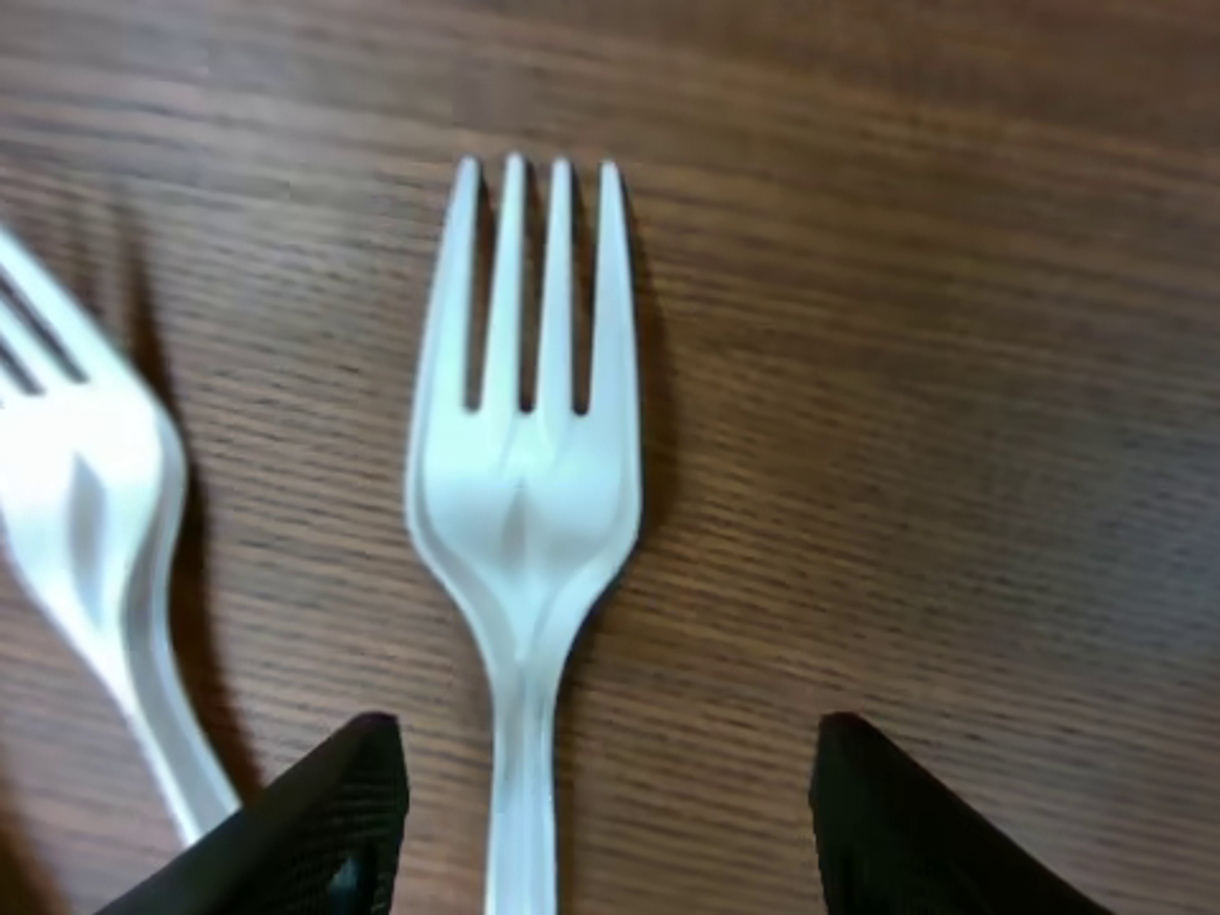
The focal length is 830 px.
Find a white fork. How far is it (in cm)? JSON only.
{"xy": [522, 479], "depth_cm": 9.7}
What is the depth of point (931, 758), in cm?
12.3
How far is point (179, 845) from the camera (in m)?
0.124
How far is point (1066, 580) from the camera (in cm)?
11.8
